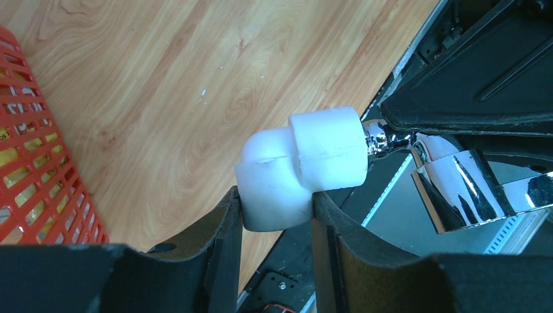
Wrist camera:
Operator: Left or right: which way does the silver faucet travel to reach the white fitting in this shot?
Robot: left
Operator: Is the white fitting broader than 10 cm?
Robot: nope
